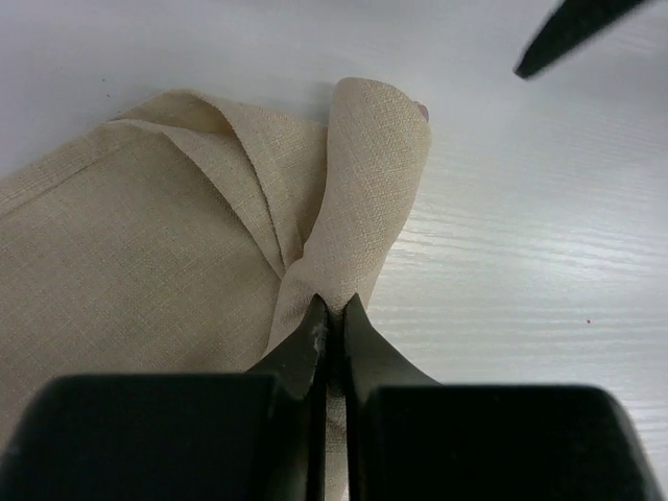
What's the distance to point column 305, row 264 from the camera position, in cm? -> Approximately 14.5 cm
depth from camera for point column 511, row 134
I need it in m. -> Approximately 0.205 m
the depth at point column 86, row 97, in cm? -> Approximately 15.4 cm
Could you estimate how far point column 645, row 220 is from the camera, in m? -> Approximately 0.224 m
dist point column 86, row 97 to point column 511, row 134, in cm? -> Approximately 19.0 cm
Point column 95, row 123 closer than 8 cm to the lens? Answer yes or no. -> No
